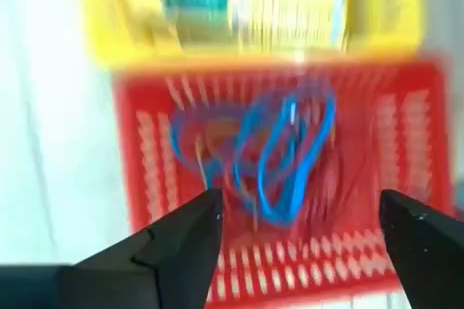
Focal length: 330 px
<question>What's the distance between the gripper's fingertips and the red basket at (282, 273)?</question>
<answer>roughly 75 mm</answer>
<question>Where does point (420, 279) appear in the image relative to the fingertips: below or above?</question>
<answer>below</answer>
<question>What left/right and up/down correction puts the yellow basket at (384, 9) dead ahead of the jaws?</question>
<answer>right 48 mm; up 63 mm</answer>
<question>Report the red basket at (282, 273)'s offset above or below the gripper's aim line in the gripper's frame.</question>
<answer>down 64 mm</answer>
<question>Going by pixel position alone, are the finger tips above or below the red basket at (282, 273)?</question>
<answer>above</answer>
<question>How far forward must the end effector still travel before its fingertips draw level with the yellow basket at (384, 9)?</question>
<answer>roughly 88 mm</answer>
